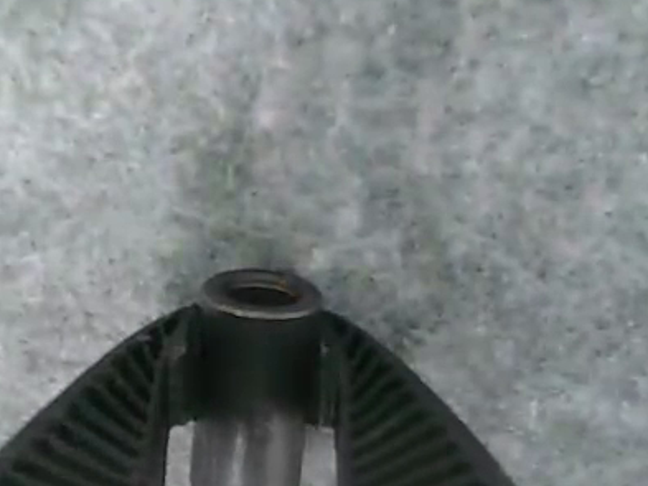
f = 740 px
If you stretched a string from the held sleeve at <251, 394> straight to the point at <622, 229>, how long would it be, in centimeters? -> 6.5 centimeters
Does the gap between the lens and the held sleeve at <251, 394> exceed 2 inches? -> yep
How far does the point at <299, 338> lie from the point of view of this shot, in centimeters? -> 10.9 centimeters
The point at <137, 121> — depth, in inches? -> 4.7 inches
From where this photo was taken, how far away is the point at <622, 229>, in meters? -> 0.121 meters
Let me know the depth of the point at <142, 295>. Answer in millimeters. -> 125 millimeters
